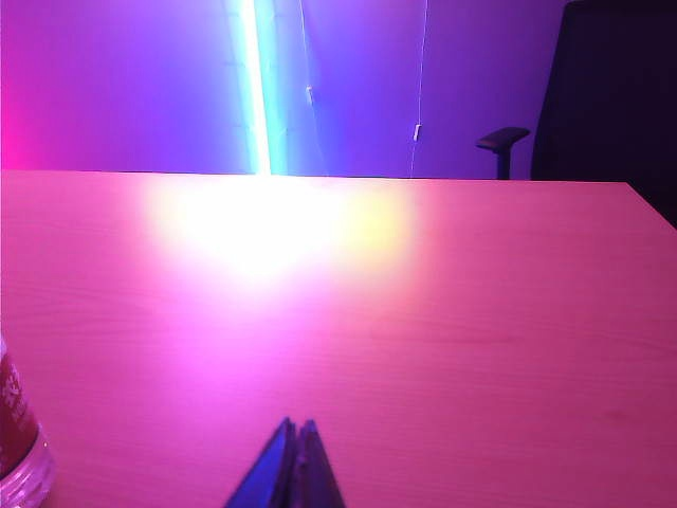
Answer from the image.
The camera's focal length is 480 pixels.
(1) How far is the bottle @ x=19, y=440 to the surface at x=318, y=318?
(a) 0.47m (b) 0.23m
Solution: (b) 0.23m
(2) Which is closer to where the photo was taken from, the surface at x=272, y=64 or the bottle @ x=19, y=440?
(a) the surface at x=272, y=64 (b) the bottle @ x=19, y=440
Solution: (b) the bottle @ x=19, y=440
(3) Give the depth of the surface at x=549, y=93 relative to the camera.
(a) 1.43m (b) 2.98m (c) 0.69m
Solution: (a) 1.43m
